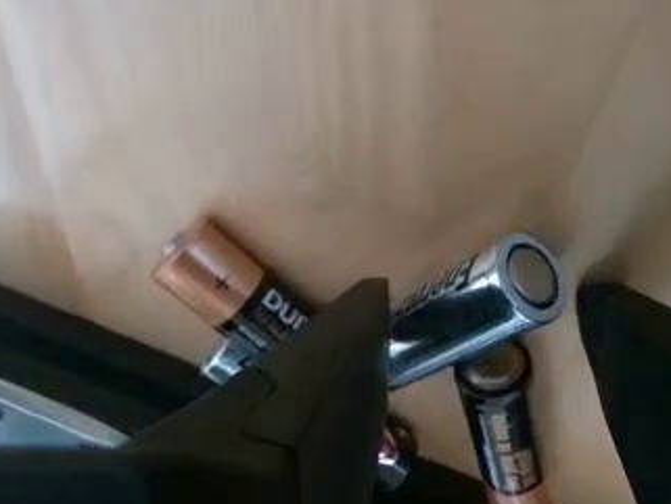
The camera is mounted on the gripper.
For this image, determine the depth of the silvery battery at 481,300. Tell me briefly. Answer: Estimated at 3.9 inches.
To aim at the silvery battery at 481,300, where should the TCP go, across and up or down? Answer in a sentence. Answer: You'd go 0.1 inches to the left and 0.3 inches up.
